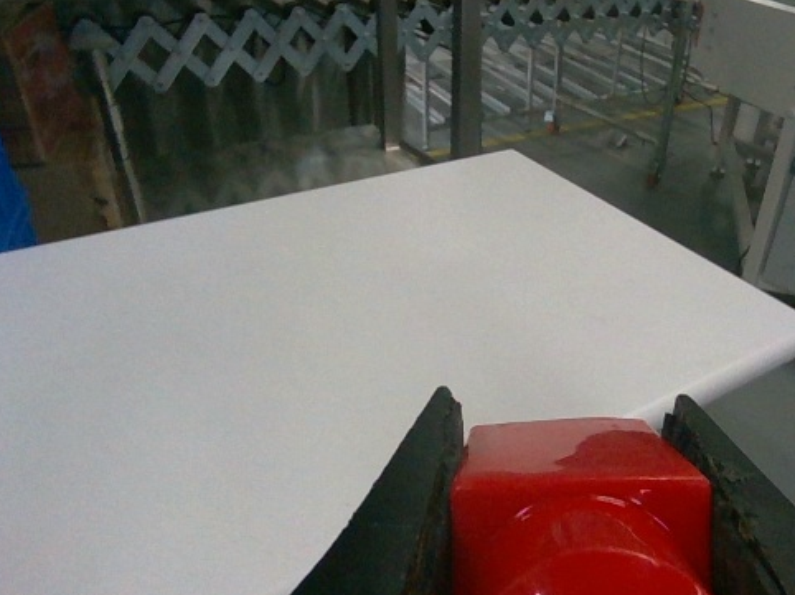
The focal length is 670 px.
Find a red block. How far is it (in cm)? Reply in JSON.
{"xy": [581, 506], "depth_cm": 7.5}
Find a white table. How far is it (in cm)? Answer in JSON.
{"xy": [294, 333], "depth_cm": 55.2}
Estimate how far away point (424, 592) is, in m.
0.067
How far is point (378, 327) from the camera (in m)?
0.563
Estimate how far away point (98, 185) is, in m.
1.104
